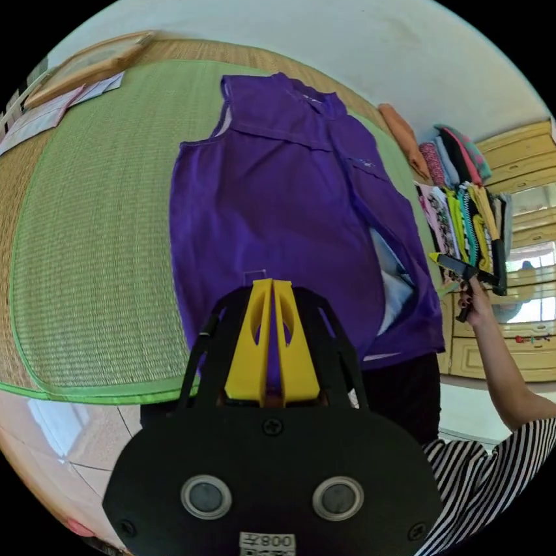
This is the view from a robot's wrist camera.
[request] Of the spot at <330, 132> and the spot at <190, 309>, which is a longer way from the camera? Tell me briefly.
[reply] The spot at <330, 132> is the farther one.
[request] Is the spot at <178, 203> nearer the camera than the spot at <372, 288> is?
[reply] yep
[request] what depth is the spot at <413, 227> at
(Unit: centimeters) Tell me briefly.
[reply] About 50.0 centimeters from the camera.
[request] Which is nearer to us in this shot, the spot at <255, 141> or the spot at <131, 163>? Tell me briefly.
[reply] the spot at <131, 163>
